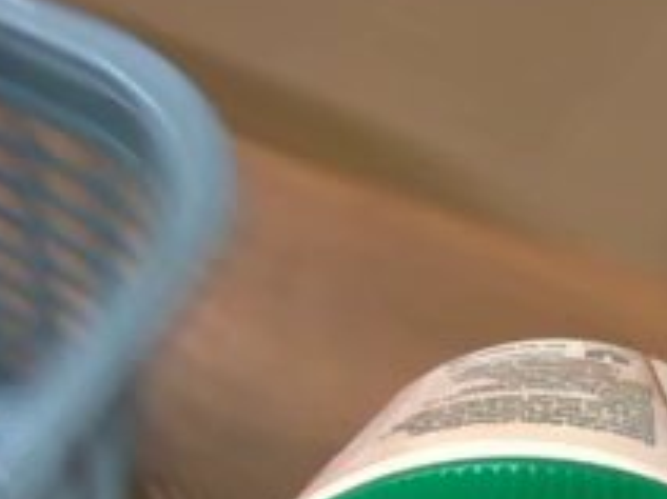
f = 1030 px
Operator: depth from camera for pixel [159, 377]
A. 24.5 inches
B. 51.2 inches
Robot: A
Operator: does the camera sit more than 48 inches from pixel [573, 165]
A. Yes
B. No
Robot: B
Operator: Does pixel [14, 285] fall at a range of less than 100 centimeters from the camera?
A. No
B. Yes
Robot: B
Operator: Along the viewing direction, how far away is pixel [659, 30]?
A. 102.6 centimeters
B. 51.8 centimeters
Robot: B
